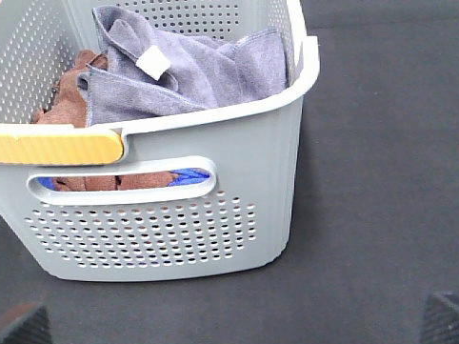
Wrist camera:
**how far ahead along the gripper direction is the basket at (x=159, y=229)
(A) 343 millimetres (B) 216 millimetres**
(B)

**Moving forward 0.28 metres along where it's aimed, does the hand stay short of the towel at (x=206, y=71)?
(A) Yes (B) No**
(A)

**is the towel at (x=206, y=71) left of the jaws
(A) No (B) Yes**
(B)

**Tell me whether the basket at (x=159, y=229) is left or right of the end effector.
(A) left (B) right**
(A)

